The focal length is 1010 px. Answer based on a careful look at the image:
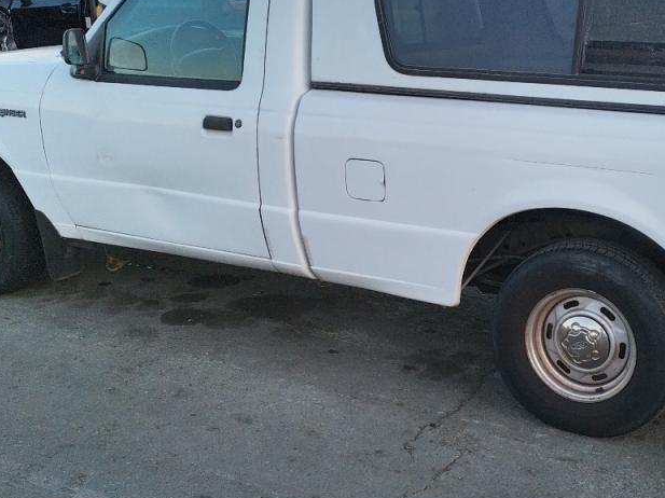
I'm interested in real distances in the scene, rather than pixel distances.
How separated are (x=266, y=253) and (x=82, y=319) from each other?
1.42 m

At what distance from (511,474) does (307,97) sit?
73.0 inches

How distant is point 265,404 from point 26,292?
2.20m

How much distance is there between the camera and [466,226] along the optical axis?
4139 millimetres

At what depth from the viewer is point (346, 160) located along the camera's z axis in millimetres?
4380

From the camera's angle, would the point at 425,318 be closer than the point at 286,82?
No

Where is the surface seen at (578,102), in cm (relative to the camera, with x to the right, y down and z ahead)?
(95, -57, 381)

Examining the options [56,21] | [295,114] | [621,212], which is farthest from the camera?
[56,21]

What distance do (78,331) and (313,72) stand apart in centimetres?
202

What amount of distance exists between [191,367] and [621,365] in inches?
83.5

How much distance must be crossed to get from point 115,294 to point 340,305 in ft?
4.41

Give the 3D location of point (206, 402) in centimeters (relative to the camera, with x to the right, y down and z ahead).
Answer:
(-56, 69, 462)

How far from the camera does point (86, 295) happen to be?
607 cm

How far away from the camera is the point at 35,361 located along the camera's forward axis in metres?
5.14

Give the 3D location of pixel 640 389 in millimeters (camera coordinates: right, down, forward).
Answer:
(1213, 555, 3867)

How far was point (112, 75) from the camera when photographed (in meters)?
5.19

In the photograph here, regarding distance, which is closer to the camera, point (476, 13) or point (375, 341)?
point (476, 13)

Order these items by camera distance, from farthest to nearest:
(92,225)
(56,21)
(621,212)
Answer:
(56,21), (92,225), (621,212)

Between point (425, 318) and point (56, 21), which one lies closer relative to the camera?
point (425, 318)

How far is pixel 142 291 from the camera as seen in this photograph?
612 cm

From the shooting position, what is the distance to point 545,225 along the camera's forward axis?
13.8 feet

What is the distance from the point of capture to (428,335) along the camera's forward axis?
532 cm

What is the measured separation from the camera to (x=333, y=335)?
5353 millimetres
